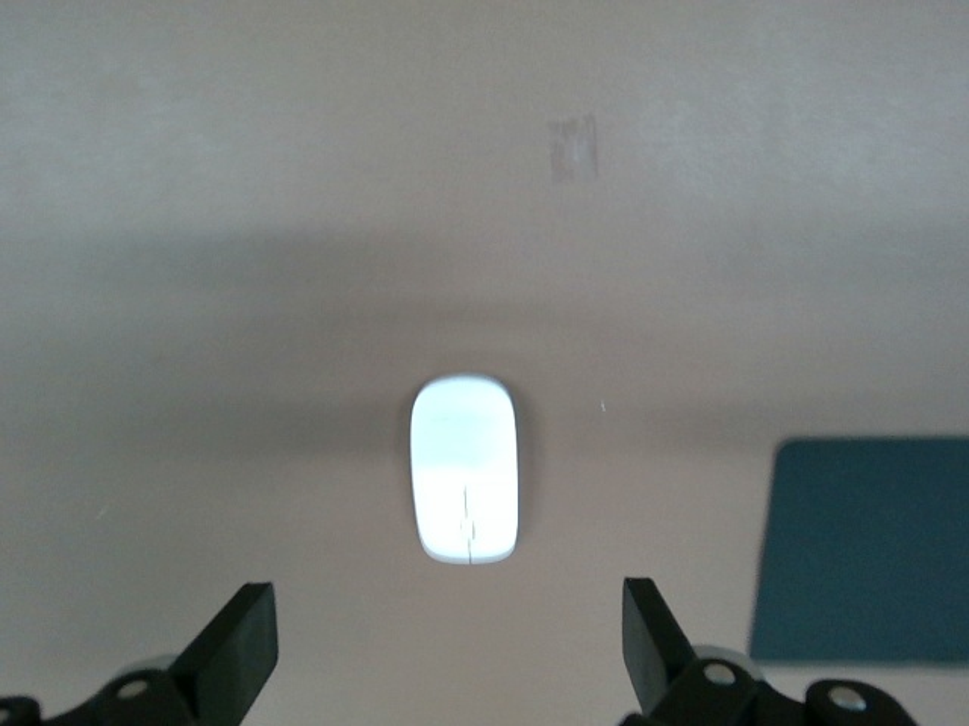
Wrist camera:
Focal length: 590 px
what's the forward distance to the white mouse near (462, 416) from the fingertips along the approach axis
Close to 161mm.

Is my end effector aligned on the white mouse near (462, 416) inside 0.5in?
No.

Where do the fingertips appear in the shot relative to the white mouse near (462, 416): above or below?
The fingertips appear below the white mouse near (462, 416) in the shot.

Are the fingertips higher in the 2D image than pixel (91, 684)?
Yes.

